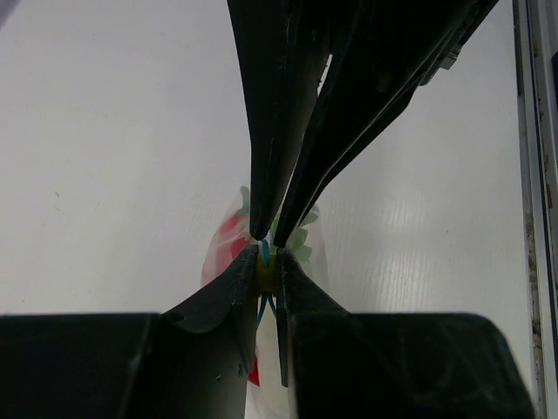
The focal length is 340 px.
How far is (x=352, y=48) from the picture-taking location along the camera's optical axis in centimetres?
7.8

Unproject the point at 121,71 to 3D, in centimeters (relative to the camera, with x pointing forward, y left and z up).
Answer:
(43.7, 20.7, 18.5)

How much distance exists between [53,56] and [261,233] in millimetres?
481

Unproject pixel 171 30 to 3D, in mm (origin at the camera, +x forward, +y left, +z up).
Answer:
(463, 151, 251)

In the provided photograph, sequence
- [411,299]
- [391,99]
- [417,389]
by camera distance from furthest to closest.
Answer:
1. [411,299]
2. [391,99]
3. [417,389]

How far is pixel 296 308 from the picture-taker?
0.263ft

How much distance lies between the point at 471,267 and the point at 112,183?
388 mm

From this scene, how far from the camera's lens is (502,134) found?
39.7 cm

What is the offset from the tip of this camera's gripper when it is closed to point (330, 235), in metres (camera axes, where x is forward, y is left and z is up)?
(0.203, -0.057, -0.005)

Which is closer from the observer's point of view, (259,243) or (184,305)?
(184,305)

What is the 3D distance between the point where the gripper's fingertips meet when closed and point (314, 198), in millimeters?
42

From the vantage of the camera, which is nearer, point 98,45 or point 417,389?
point 417,389

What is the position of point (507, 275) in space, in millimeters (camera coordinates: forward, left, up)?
(335, -225, -60)

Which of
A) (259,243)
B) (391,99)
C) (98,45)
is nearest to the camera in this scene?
(391,99)

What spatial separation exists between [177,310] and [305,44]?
76 mm

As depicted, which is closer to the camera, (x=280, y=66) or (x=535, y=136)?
(x=280, y=66)

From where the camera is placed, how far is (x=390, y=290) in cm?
33.1

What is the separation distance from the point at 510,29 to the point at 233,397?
579 millimetres

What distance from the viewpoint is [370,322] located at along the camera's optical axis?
0.034m

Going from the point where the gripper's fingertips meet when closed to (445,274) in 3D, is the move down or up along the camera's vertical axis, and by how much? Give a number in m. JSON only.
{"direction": "down", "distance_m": 0.043}

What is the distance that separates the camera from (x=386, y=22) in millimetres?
72

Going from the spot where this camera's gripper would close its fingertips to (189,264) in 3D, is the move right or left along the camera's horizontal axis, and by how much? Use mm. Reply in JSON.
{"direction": "left", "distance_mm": 86}

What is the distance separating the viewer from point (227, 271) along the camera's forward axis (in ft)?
0.363

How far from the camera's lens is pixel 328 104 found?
0.292 ft

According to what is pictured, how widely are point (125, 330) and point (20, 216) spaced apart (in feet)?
1.386

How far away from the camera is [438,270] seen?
1.107 ft
